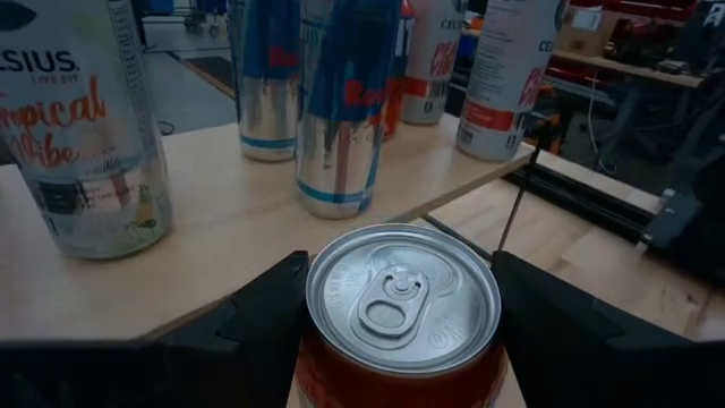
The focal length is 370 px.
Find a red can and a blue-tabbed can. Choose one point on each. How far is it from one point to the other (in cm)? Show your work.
Red can: pixel (401, 349), depth ≈ 8.5 cm
Blue-tabbed can: pixel (348, 33), depth ≈ 17.6 cm
Offset in the image plane ≈ 11.8 cm
Depth offset = 17.6 − 8.5 = 9.1 cm
Total distance = √(offset in the image plane² + depth offset²) = √(11.8² + 9.1²) = 14.9 cm
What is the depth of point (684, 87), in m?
1.877
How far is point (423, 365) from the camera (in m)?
0.082
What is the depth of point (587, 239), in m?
0.500
